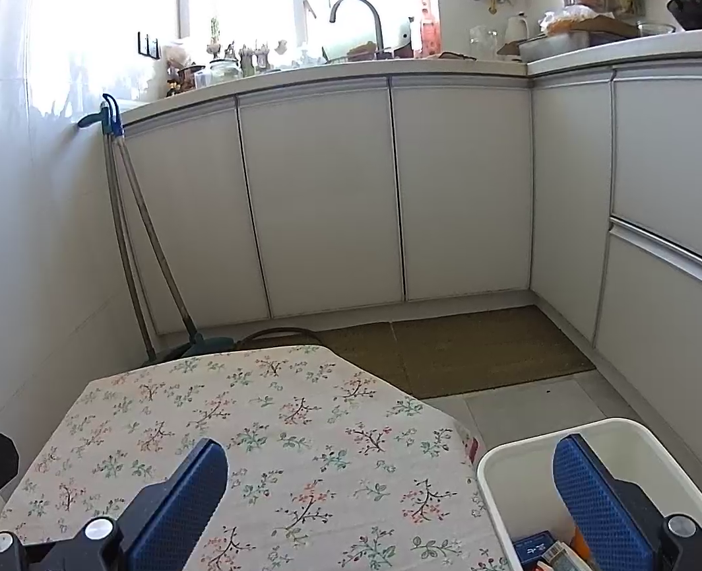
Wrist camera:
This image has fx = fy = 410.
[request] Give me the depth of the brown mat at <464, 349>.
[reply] 107.2 cm
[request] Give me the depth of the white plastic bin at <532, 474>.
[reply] 39.5 cm
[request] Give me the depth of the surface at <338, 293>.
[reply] 119.0 cm
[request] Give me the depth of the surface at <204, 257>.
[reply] 112.6 cm
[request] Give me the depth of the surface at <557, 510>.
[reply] 43.0 cm
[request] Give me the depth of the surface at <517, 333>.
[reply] 110.8 cm
